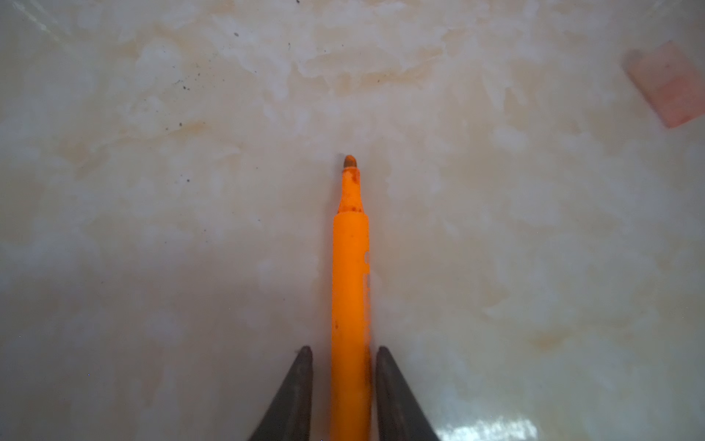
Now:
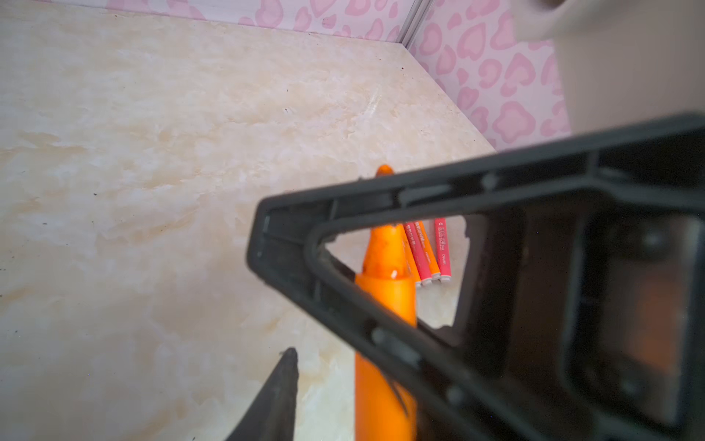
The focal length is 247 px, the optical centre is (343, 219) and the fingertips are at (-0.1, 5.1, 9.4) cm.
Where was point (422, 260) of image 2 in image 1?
out of view
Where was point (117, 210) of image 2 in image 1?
[322, 33]
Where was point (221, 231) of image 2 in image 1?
[476, 108]
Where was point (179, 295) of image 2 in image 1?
[390, 209]
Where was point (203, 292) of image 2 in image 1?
[429, 216]
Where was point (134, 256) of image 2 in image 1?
[334, 115]
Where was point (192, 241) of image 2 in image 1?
[425, 114]
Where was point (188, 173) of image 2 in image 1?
out of view
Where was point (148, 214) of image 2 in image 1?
[363, 48]
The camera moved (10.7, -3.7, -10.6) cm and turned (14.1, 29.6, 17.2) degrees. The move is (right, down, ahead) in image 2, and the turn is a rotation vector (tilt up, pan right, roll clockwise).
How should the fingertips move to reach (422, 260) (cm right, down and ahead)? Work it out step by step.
Match in image 1: out of view, so can't triangulate
Depth by eye ≈ 31.5 cm
Right of the camera ≈ 10.1 cm
Down from the camera ≈ 4.8 cm
Offset = (right, down, depth) − fingertips = (10.1, 4.8, 31.5) − (-0.1, 5.1, 9.4) = (10.2, -0.3, 22.1) cm
Between the fingers? no
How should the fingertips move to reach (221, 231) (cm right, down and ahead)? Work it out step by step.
Match in image 1: (476, 108)
Lens distortion: small
With the camera's turn undone = (476, 108) rotated by (-14.1, -29.6, -17.2) degrees = (311, 171)
Disparity in x = 311 − 221 = 90 px
Pixels from centre = 311 − 343 = -32 px
Depth = (focal length × move right − pixels from centre × move ahead) ÷ disparity = (247 × 10.7 − (-32) × (-10.6)) ÷ 90 = (2642.9 − 339.2) ÷ 90 = 2303.7 ÷ 90 = 25.6 cm
Right of the camera ≈ -12.6 cm
Down from the camera ≈ 1.1 cm
Offset = (right, down, depth) − fingertips = (-12.6, 1.1, 25.6) − (-0.1, 5.1, 9.4) = (-12.5, -4.0, 16.2) cm
Between the fingers? no
